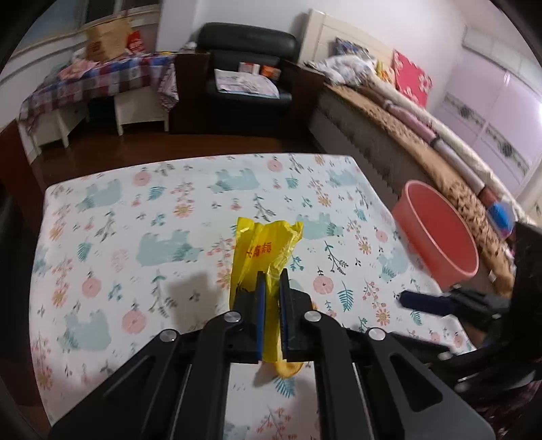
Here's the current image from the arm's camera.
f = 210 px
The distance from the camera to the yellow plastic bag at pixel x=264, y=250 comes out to 12.2 centimeters.
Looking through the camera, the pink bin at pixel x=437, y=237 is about 37.8 centimeters away.
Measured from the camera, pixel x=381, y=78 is 143.2 centimeters away.
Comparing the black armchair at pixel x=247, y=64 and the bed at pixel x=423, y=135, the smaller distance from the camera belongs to the bed.
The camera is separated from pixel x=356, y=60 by 106.3 centimeters.
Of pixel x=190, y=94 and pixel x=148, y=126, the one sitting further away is pixel x=148, y=126.
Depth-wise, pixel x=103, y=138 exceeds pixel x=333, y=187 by 70.0 centimeters.
